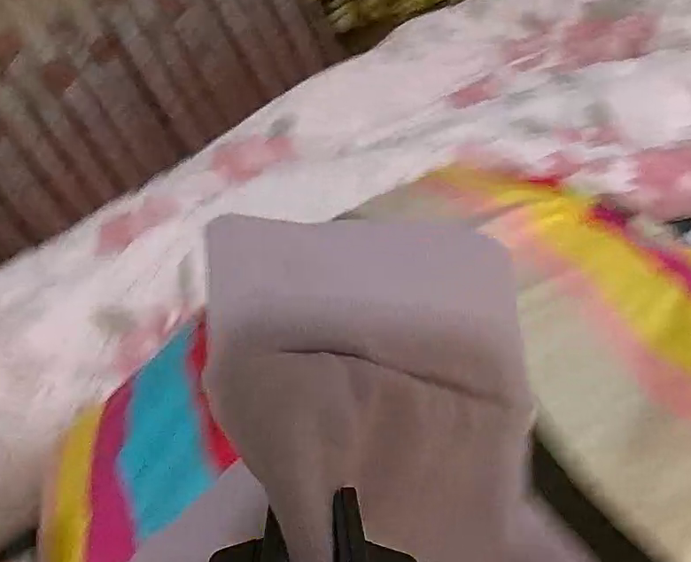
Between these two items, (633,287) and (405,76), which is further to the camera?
(405,76)

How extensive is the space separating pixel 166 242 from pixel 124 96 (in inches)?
45.72

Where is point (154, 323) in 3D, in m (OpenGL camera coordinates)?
(-0.207, -0.043, -0.569)

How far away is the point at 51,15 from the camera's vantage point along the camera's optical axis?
132.4 centimetres

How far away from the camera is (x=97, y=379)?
0.541 metres

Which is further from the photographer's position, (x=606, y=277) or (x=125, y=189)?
(x=125, y=189)

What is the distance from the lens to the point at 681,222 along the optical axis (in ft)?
1.763

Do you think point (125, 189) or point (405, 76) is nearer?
point (405, 76)

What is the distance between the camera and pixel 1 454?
50.3cm

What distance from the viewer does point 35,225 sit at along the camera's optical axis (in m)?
1.501

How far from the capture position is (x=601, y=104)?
0.638m

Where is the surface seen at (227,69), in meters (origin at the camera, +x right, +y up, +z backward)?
(-0.372, 0.707, -1.681)

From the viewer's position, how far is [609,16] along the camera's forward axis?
0.847 meters

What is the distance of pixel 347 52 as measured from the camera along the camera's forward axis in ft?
5.971

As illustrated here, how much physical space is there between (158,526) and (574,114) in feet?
2.139

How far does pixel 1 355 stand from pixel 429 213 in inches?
20.88

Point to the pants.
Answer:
(367, 353)

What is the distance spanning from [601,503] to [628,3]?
0.954 meters
